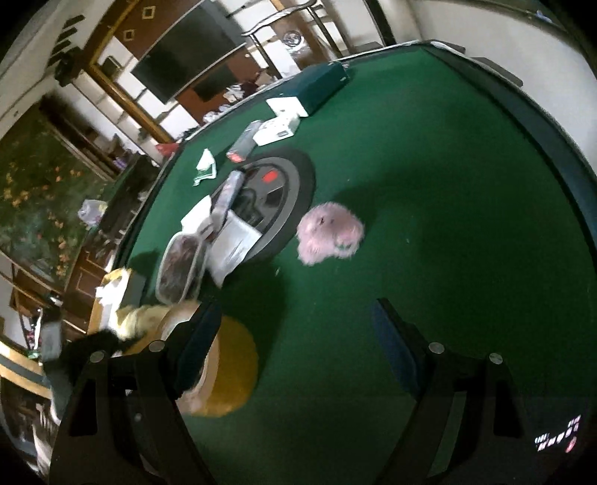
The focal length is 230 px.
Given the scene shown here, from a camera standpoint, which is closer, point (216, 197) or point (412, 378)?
point (412, 378)

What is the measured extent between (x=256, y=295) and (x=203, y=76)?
2674 mm

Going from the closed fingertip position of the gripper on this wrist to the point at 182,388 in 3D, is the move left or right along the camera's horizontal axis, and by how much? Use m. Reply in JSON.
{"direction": "left", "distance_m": 0.043}

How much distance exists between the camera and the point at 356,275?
0.19 meters

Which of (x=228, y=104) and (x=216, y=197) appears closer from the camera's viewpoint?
(x=216, y=197)

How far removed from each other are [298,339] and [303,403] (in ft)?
0.18

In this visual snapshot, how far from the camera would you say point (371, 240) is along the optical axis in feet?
0.64

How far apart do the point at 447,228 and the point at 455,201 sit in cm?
3.1

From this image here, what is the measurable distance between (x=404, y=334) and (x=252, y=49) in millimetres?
2558

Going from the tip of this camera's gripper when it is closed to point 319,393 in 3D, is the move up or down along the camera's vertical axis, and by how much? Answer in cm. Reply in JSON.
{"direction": "down", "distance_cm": 7.9}

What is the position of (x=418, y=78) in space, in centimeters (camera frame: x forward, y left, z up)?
(28.6, -21.9, 29.5)

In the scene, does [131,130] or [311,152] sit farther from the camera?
[131,130]

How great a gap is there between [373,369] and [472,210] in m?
0.16

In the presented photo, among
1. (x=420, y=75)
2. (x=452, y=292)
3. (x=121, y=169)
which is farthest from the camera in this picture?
(x=121, y=169)

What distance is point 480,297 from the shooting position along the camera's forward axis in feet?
0.41

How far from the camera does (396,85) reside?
0.984 feet

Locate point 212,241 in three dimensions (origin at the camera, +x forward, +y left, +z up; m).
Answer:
(0.301, 0.113, 0.004)

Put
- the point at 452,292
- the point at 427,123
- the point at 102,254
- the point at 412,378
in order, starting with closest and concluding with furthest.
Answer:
the point at 412,378 → the point at 452,292 → the point at 427,123 → the point at 102,254

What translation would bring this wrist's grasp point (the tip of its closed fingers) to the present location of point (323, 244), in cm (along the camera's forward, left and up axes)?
(6.3, -2.3, 3.6)

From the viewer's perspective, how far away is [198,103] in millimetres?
2163

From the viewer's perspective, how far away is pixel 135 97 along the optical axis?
1.97 m

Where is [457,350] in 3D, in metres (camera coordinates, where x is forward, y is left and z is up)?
(0.118, -0.113, -0.074)

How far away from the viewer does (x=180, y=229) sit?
15.13 inches

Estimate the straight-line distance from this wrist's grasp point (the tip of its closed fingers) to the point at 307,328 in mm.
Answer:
65

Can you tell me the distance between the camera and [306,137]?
331 mm

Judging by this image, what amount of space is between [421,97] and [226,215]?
0.34 m

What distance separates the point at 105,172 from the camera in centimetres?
246.9
